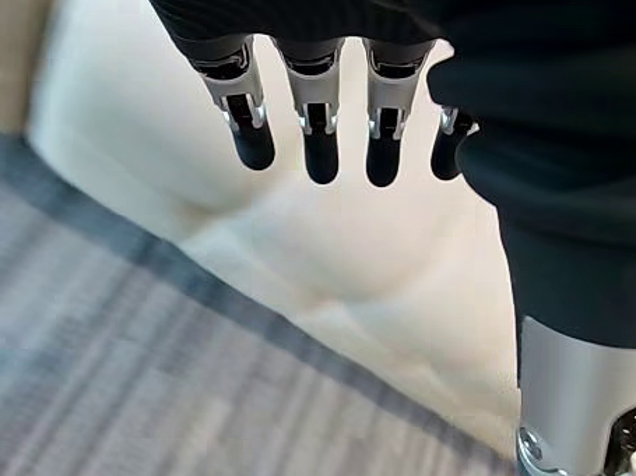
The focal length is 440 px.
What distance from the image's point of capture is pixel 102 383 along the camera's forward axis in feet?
1.93

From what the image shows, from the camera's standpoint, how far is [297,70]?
0.495 ft

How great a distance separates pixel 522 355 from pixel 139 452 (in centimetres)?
64.7

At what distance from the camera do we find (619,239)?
0.05m

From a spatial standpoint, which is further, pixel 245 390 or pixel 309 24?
pixel 245 390

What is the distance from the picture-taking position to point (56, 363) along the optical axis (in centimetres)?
56.7

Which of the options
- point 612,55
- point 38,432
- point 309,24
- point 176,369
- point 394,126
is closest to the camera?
point 612,55

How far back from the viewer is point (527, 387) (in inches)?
2.44

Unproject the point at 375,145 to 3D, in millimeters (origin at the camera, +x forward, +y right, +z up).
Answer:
(173, 23, 36)

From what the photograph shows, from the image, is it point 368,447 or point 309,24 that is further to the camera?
point 368,447

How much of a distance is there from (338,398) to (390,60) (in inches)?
28.77

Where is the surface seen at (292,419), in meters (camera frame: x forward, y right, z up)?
(0.718, -0.041, -0.303)

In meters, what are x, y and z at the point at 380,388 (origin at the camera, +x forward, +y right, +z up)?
(0.834, 0.123, -0.296)

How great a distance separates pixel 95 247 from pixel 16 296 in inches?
4.24

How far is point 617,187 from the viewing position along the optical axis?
0.05 meters

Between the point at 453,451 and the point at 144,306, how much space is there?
27.62 inches

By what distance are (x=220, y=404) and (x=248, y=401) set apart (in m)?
0.04

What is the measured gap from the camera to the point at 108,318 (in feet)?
2.00

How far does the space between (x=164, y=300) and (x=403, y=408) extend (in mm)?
509

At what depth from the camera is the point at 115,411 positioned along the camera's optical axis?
1.922 ft

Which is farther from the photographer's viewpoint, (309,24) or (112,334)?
(112,334)

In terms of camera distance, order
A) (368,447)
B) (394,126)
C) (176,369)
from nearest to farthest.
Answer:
(394,126)
(176,369)
(368,447)

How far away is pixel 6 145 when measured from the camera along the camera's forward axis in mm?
601
